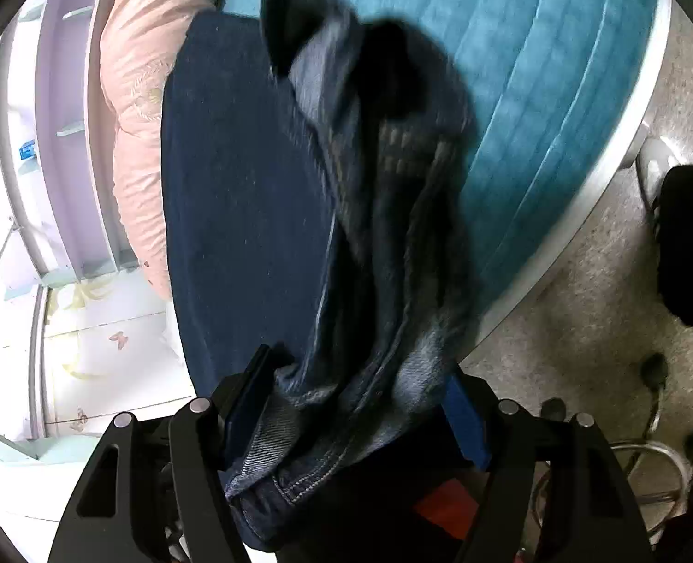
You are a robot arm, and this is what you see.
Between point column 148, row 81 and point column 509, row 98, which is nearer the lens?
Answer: point column 509, row 98
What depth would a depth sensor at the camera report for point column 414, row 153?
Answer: around 7.4 cm
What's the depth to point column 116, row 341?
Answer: around 86.8 cm
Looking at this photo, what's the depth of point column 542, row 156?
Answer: around 6.6 cm
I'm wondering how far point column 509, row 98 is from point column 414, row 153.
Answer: around 3.6 cm
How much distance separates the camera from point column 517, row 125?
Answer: around 6.5 cm
